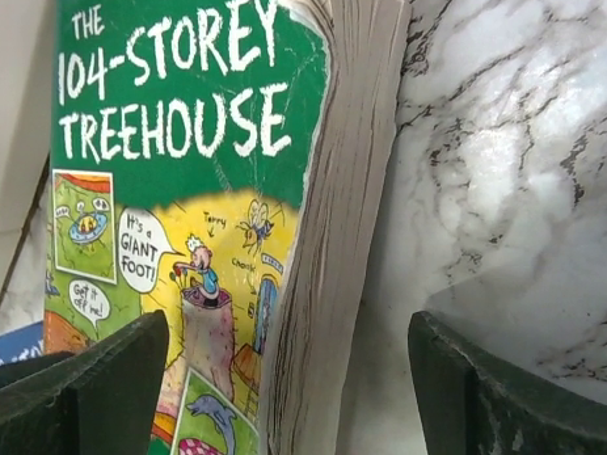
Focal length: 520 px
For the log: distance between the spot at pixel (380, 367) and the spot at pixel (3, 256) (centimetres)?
About 31.1 cm apart.
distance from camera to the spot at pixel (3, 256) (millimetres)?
It's 362 mm away.
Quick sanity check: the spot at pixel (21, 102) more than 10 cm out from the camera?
Yes.
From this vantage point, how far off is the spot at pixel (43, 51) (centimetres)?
Estimated at 21.5 cm.
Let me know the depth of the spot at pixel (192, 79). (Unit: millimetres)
140 mm, roughly.
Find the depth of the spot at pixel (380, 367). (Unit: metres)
Somewhere near 0.165 m.
